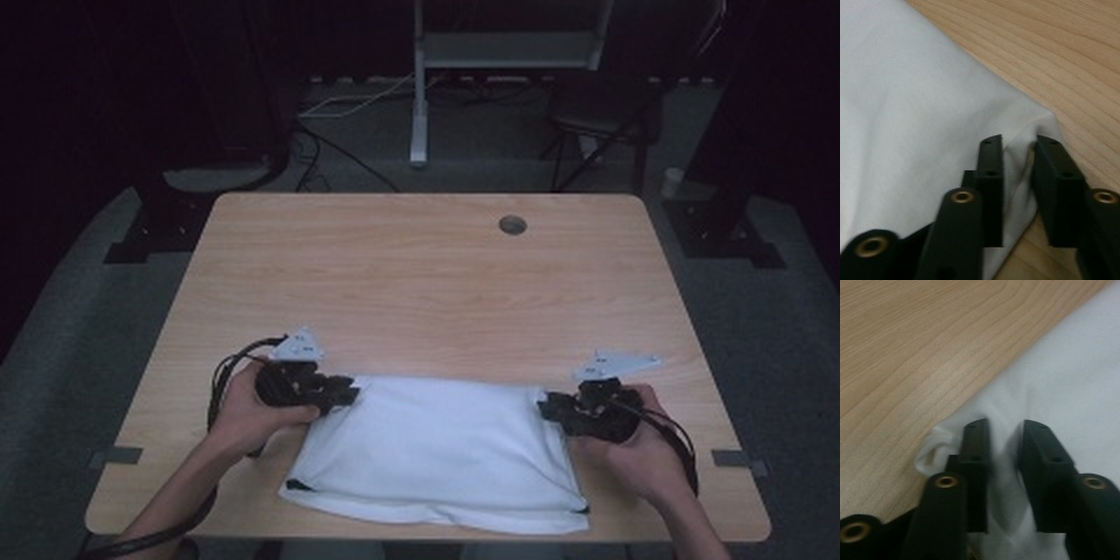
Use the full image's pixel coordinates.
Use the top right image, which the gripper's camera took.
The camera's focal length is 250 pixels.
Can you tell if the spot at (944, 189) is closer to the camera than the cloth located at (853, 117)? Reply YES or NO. YES
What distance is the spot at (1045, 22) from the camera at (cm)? The depth is 15.4 centimeters.
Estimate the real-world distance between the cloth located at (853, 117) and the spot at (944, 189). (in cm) ~6.2 centimeters
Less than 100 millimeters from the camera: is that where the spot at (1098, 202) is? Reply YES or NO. YES
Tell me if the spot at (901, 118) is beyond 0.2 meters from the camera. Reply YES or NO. NO
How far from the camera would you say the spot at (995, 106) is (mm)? Estimated at 108 millimeters.
